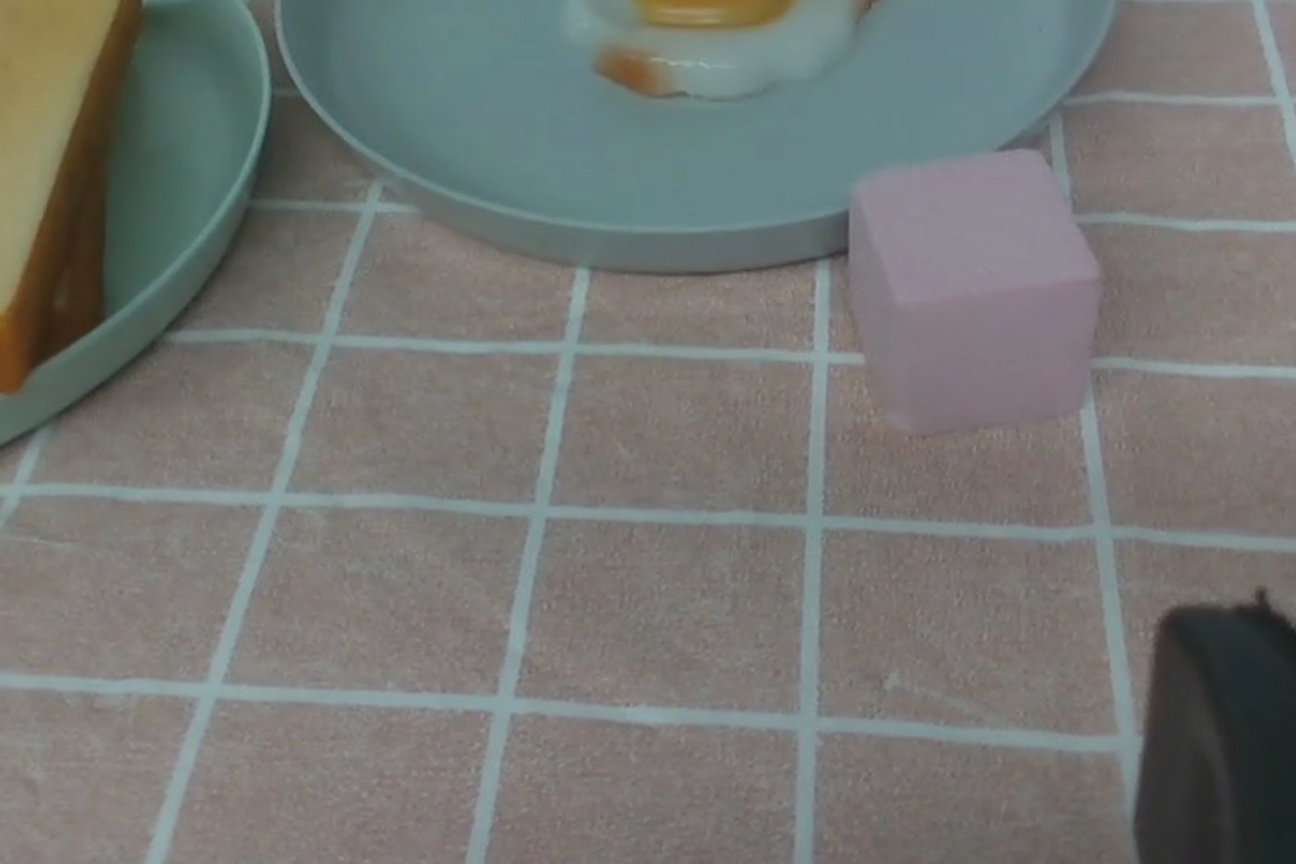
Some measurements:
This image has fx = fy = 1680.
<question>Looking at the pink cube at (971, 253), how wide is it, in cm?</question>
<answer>I'd estimate 4.3 centimeters.</answer>
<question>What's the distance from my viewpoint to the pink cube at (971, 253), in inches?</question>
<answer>Depth: 11.1 inches.</answer>
